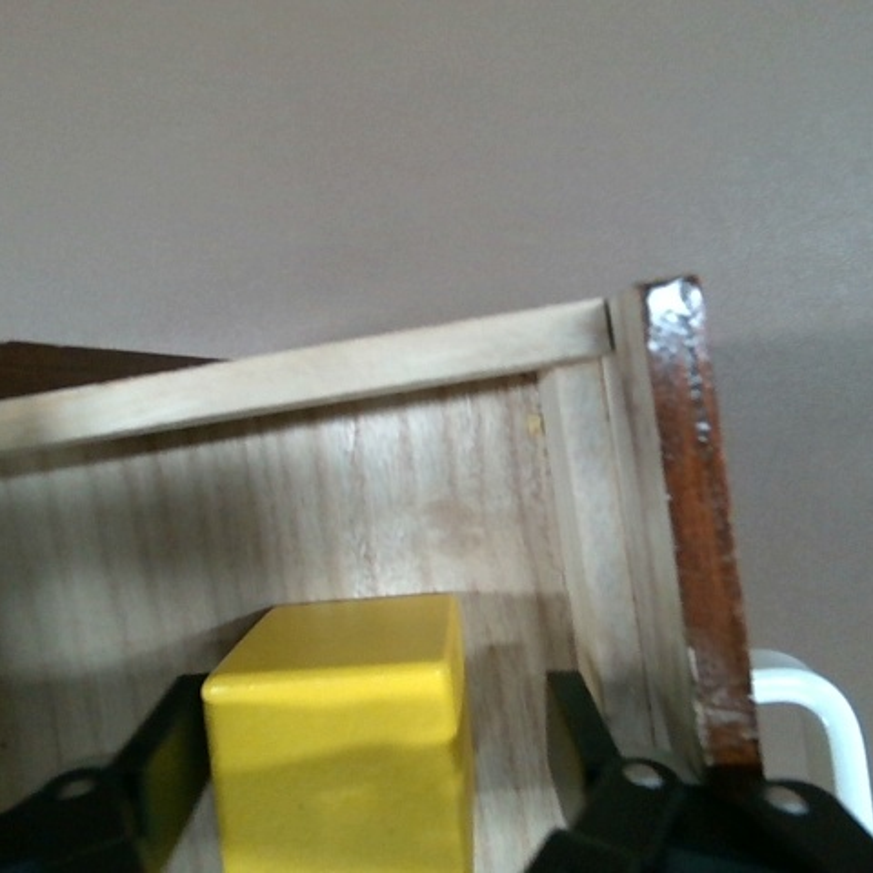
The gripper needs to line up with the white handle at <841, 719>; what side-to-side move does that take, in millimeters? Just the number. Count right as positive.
+97

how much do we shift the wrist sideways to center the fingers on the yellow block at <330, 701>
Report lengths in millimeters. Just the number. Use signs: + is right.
-8

